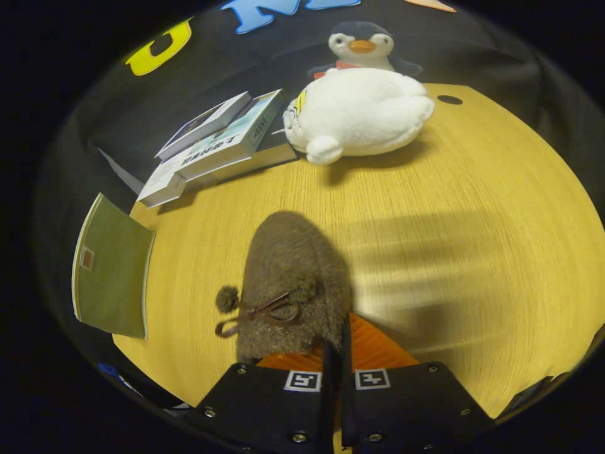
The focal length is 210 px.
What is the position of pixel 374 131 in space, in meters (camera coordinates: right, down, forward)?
(0.068, -0.113, 0.181)

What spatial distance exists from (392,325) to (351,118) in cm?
22.9

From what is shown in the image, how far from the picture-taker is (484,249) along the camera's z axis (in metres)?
0.140

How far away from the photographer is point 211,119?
32.5 cm

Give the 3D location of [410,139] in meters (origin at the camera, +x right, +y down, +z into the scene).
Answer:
(0.112, -0.111, 0.183)

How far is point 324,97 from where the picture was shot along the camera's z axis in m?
0.183

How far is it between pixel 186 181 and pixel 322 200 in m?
0.275

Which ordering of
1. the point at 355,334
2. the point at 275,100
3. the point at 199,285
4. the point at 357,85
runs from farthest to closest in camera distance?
the point at 275,100 → the point at 199,285 → the point at 357,85 → the point at 355,334

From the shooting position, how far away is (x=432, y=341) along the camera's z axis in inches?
4.82

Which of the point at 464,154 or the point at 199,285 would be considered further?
the point at 199,285

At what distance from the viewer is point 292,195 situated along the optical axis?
0.874 feet

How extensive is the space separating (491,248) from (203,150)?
1.409ft

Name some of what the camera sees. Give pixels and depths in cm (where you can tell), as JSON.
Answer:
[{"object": "fuzzy brown shoe", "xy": [293, 287]}, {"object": "pompom", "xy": [227, 297]}, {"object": "white plush penguin", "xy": [360, 104], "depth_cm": 16.8}, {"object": "wooden table", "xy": [465, 253], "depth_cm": 14.8}, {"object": "green booklet", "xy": [112, 268]}]

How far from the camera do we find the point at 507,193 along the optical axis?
0.150m

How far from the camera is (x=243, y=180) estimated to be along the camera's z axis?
1.081 ft

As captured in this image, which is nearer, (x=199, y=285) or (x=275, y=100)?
(x=199, y=285)

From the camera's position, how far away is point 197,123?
37.3 centimetres

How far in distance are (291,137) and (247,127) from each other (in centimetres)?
8.8
